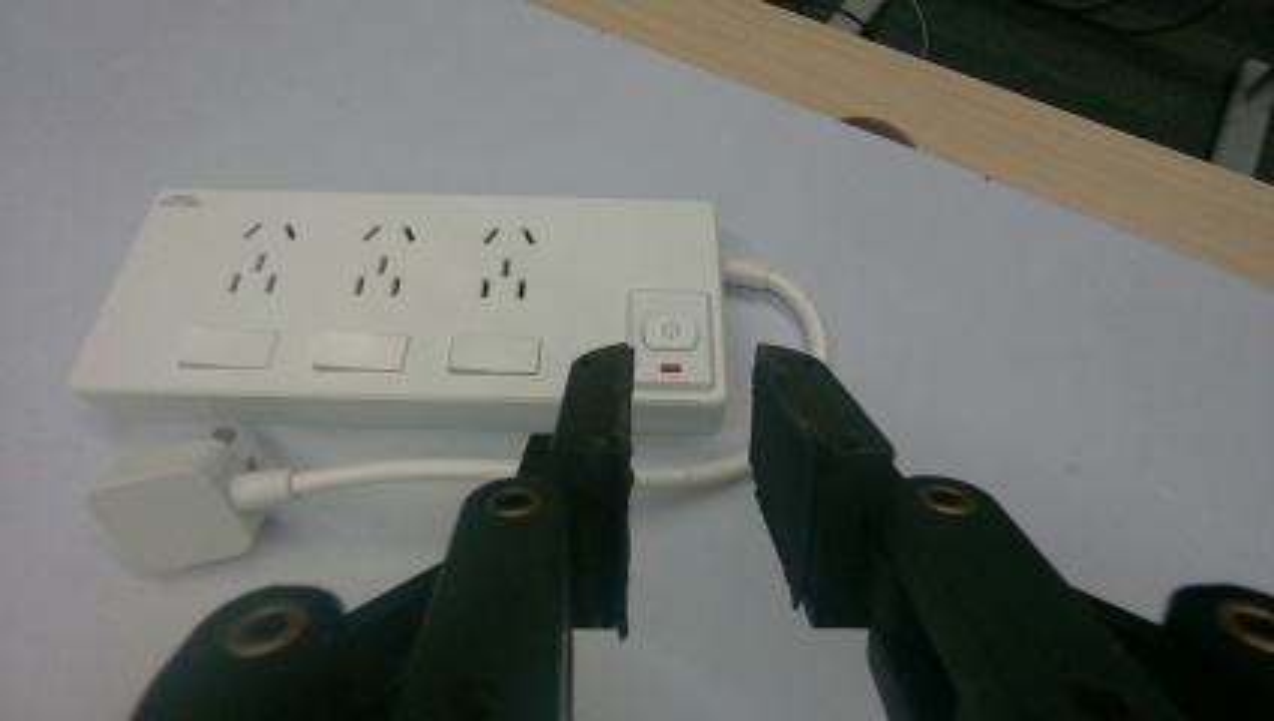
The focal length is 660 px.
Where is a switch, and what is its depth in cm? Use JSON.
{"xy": [214, 346], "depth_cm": 21.6}
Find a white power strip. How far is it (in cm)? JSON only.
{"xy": [329, 307], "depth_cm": 22.4}
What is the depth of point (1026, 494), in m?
0.223
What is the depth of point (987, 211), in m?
0.283
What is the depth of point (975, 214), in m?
0.283
